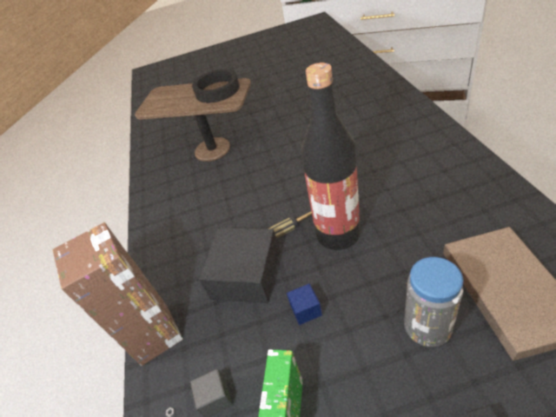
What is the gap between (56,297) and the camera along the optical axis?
1.574m

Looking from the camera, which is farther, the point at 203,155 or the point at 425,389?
the point at 203,155

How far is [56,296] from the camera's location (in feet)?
5.170

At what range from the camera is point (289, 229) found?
686 mm

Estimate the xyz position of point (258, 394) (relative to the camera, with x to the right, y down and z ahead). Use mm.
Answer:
(-26, 243, 509)

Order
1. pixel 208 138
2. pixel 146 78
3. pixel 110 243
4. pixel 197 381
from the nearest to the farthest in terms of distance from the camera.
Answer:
pixel 110 243
pixel 197 381
pixel 208 138
pixel 146 78

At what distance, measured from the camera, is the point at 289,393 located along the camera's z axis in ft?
1.406

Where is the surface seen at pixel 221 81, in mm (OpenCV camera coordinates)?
(-123, -276, 845)

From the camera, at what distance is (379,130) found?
2.806ft

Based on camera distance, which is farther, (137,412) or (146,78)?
(146,78)

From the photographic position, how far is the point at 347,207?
1.914ft

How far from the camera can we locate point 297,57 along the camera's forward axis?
1185 millimetres

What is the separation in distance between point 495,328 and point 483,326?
1.7 centimetres

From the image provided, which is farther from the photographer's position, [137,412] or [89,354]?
[89,354]

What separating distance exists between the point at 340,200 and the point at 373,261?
0.125m

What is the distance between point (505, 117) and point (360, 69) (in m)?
1.146

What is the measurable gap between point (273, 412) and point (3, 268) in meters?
1.830

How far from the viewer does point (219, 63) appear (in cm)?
126.0

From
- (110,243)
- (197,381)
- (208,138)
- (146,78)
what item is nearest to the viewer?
(110,243)

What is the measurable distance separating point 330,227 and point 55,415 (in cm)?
118.0

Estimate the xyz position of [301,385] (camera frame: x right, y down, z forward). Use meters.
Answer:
(0.029, 0.226, 0.498)

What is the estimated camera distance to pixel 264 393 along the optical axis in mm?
420

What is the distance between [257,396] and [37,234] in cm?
178.1
